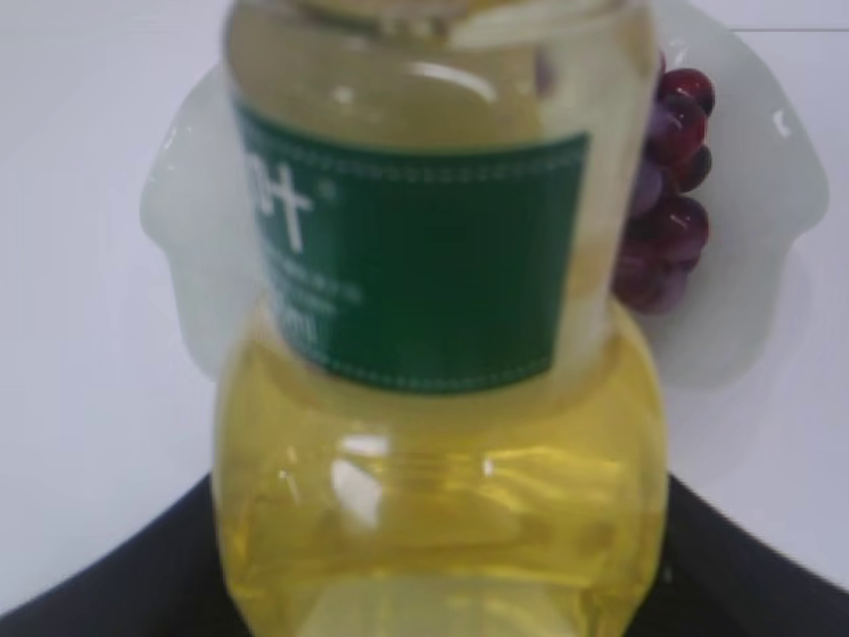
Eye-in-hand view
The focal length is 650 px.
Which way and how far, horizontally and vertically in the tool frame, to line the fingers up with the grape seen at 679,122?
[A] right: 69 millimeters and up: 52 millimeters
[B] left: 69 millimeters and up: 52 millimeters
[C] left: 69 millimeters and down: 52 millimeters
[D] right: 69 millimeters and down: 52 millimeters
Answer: A
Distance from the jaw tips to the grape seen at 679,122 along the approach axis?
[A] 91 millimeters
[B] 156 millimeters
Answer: A
